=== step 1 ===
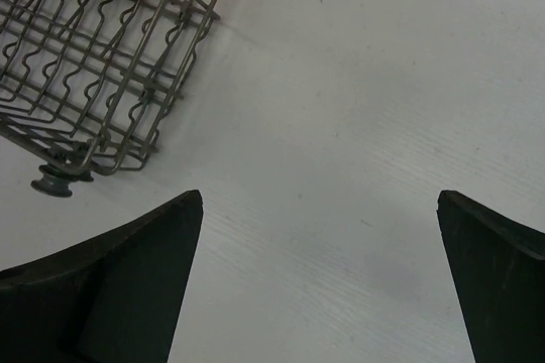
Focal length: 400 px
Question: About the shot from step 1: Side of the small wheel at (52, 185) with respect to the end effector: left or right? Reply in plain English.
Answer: To bring the tool in line with the small wheel at (52, 185), nudge it left.

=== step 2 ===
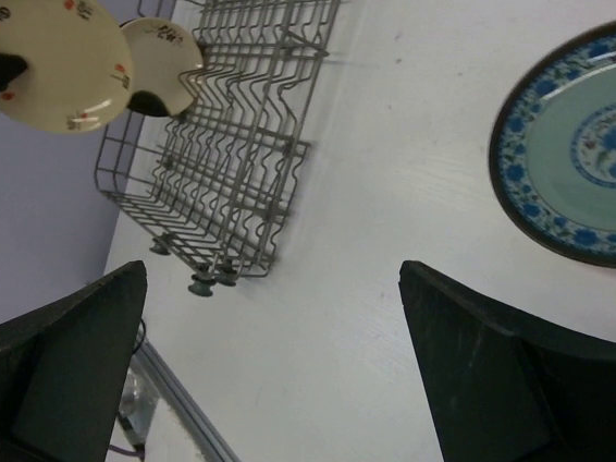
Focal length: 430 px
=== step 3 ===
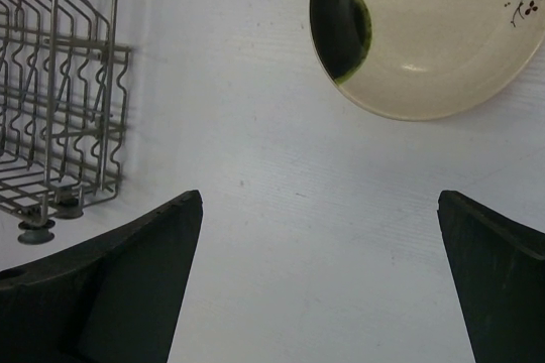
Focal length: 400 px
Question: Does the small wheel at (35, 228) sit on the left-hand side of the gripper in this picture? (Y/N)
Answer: Y

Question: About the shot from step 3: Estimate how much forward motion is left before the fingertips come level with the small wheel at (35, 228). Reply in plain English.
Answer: Along where the gripper points, the separation between its tips and the small wheel at (35, 228) is 0.103 m.

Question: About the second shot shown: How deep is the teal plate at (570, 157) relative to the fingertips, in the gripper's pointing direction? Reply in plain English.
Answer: Depth-wise, along the approach, the teal plate at (570, 157) lies in front of the fingers by 0.118 m.

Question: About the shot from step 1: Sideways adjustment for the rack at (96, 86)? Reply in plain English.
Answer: The lateral move that lines the hand up with the rack at (96, 86) is 0.228 m to the left.

